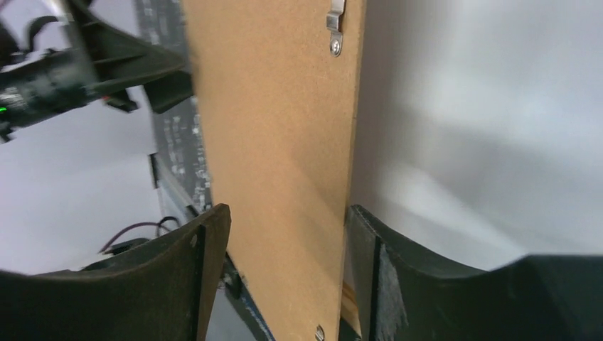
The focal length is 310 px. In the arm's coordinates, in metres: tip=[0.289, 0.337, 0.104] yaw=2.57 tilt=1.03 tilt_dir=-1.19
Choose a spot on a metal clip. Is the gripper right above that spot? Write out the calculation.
Metal clip: at (338, 44)
Spot straight below the gripper: (325, 196)
Offset right in the picture ~ 0.009 m
Offset up in the picture ~ 0.075 m
Picture right, in the arm's axes = (cos(yaw), sin(yaw)) = (cos(2.57), sin(2.57)) = (-0.841, 0.541)
Picture up, in the arm's axes = (-sin(yaw), cos(yaw)) = (-0.541, -0.841)
Move = offset right * picture right + offset up * picture up = 0.009 * (-0.841, 0.541) + 0.075 * (-0.541, -0.841) = (-0.048, -0.058) m
New position = tip + move = (0.289, 0.337) + (-0.048, -0.058) = (0.241, 0.279) m
Distance to move = sqrt((-0.048)**2 + (-0.058)**2) = 0.075 m
Lined up (within 0.02 m)? 0.075 >= 0.02, so no
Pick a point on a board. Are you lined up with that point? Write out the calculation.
Board: at (277, 89)
Spot straight below the gripper: (325, 196)
Offset right in the picture ~ -0.051 m
Offset up in the picture ~ 0.052 m
Picture right, in the arm's axes = (cos(yaw), sin(yaw)) = (cos(2.57), sin(2.57)) = (-0.841, 0.541)
Picture up, in the arm's axes = (-sin(yaw), cos(yaw)) = (-0.541, -0.841)
Move = offset right * picture right + offset up * picture up = -0.051 * (-0.841, 0.541) + 0.052 * (-0.541, -0.841) = (0.015, -0.071) m
New position = tip + move = (0.289, 0.337) + (0.015, -0.071) = (0.304, 0.266) m
Distance to move = sqrt(0.015**2 + (-0.071)**2) = 0.073 m
Lined up (within 0.02 m)? 0.073 >= 0.02, so no
